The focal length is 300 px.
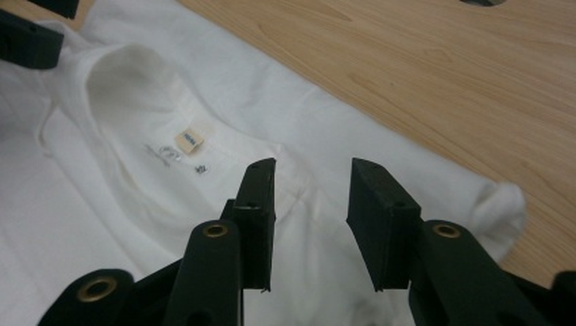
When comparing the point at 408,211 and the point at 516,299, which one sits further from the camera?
the point at 408,211

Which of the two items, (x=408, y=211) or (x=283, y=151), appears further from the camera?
(x=283, y=151)

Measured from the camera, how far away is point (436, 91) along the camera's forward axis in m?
0.196

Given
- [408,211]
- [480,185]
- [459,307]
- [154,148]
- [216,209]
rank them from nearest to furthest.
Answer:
[459,307] < [408,211] < [480,185] < [216,209] < [154,148]

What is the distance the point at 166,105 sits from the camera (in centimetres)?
19.2

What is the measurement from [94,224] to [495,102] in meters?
0.250

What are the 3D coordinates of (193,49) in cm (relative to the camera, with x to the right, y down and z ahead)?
(-6.9, -8.4, 21.8)

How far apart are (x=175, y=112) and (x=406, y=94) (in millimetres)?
152

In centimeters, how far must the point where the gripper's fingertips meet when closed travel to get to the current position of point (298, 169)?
5.2

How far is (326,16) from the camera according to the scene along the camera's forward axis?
0.242 meters

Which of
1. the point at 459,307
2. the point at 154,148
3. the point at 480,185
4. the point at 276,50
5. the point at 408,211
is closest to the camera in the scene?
the point at 459,307

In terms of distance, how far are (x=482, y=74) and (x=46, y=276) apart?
0.934 ft

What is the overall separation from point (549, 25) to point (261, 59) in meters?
0.223

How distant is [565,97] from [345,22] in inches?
6.21

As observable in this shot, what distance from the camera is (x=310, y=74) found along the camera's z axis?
20.8 cm

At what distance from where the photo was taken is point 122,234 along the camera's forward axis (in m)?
0.153

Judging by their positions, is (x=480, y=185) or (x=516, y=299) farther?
(x=480, y=185)

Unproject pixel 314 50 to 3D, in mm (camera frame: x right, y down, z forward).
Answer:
(20, -84, 221)

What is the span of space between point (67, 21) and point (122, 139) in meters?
0.162

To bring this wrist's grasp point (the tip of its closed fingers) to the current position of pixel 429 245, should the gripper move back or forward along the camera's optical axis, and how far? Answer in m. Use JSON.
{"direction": "back", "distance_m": 0.049}

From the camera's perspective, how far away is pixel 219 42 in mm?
218

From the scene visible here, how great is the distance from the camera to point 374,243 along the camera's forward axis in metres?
0.079

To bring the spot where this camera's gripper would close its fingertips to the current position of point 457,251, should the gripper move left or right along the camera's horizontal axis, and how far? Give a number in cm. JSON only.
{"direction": "right", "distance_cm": 2.6}

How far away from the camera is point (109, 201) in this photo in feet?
0.532

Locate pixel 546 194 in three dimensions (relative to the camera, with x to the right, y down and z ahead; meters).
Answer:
(0.138, 0.017, 0.156)

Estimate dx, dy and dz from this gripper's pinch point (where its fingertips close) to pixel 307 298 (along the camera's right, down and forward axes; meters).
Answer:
(0.000, 0.055, 0.022)

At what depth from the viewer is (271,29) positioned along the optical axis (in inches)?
9.32
